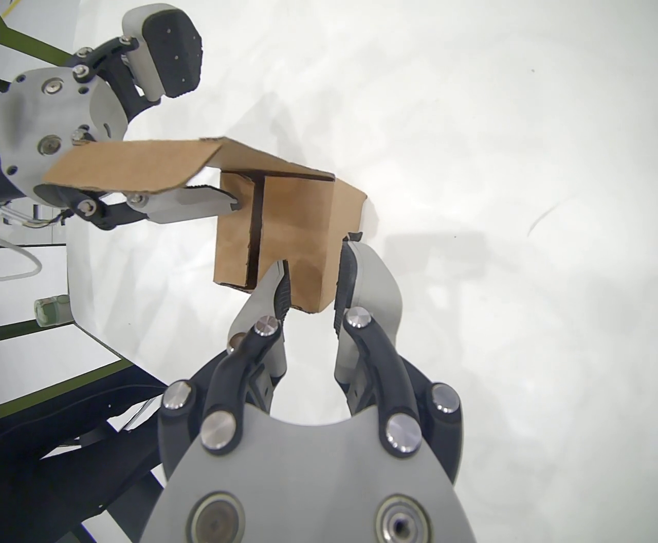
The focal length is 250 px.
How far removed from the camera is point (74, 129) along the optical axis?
0.117m

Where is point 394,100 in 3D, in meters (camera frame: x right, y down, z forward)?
(0.061, -0.126, 0.185)

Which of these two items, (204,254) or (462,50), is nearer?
(462,50)

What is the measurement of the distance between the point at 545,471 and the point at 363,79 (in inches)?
13.63

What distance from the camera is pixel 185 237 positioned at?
0.985 ft

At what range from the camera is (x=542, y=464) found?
6.69 inches

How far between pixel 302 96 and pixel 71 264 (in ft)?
1.693

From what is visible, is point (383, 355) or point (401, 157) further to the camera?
point (401, 157)

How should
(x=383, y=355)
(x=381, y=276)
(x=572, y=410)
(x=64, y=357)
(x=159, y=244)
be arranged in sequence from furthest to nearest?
(x=64, y=357)
(x=159, y=244)
(x=572, y=410)
(x=381, y=276)
(x=383, y=355)

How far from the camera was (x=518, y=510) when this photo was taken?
0.180 meters

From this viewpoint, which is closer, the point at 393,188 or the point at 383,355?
the point at 383,355

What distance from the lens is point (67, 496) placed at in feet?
1.479

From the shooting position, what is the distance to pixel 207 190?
0.441 ft

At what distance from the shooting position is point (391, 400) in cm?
6.2

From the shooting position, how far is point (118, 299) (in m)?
0.382

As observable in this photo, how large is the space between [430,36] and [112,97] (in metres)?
0.221

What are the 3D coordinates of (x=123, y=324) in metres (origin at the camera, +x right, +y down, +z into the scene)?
(-0.308, 0.100, 0.386)

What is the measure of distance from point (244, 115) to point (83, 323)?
49.6 centimetres

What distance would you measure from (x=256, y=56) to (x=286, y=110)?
6.6cm

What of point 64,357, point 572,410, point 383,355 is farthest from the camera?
point 64,357

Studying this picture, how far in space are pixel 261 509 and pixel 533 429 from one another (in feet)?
0.767

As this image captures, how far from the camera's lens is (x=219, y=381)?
6.8cm

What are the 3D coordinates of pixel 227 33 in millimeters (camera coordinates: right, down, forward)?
(-90, -235, 239)
